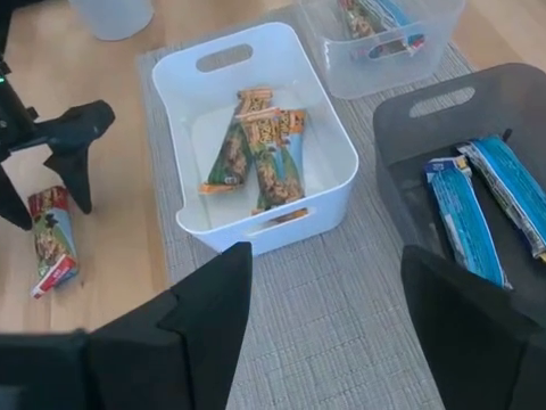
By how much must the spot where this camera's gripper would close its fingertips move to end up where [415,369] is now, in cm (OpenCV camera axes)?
(8.7, 10.2, 15.4)

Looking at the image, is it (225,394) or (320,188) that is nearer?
(225,394)

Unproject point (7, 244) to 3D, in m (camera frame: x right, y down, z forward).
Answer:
(-0.266, 0.040, 0.385)

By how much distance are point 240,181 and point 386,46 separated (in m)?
0.18

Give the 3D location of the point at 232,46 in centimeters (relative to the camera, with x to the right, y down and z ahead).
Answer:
(-3.8, -15.4, 35.8)

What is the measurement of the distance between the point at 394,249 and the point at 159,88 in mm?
260

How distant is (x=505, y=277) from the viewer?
0.850 feet

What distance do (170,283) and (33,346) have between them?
308 millimetres

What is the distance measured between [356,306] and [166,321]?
0.25 meters

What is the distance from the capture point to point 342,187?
0.25 metres

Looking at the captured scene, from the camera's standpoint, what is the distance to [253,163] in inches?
14.40

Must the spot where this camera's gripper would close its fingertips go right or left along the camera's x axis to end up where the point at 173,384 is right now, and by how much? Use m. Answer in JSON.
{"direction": "left", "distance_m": 0.032}

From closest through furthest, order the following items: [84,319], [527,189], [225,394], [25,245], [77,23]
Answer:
[225,394], [527,189], [84,319], [25,245], [77,23]

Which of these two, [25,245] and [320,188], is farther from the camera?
[25,245]

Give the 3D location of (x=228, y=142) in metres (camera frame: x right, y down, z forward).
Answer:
(-0.043, -0.060, 0.359)

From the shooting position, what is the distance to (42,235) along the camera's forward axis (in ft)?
1.18

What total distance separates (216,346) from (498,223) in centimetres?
30.0

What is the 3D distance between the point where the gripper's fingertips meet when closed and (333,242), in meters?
0.22

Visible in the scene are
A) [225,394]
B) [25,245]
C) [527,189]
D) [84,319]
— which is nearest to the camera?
[225,394]

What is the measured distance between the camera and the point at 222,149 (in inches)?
14.10

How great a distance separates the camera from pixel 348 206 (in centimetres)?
33.4

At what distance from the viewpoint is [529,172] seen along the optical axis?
29.6 cm

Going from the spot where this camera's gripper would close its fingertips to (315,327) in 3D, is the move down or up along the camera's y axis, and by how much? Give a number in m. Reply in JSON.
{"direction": "down", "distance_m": 0.079}

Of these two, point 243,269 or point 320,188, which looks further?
point 320,188

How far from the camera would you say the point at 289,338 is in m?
0.29

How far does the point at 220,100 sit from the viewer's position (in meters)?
0.41

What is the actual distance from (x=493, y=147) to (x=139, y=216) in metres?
0.34
